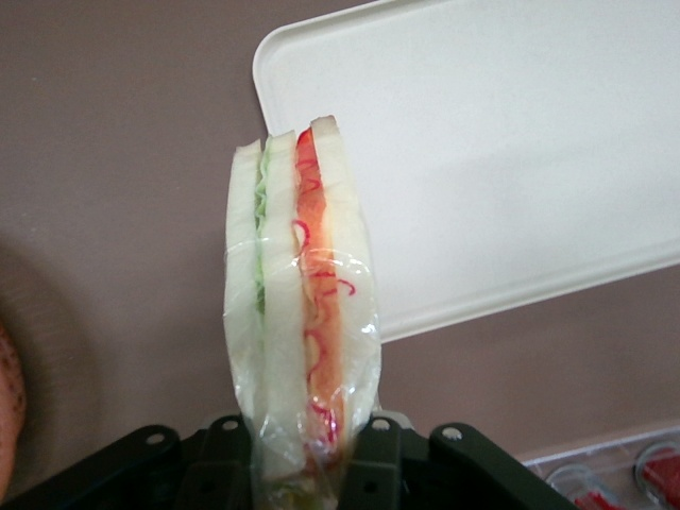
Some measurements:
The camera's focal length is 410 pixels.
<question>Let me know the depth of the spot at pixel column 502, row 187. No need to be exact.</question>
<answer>About 0.35 metres.</answer>
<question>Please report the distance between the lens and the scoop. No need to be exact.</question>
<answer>Not in view.</answer>
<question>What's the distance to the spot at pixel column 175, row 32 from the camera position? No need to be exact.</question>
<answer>About 0.33 metres.</answer>
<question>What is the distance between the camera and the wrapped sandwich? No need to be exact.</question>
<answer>About 0.13 metres.</answer>
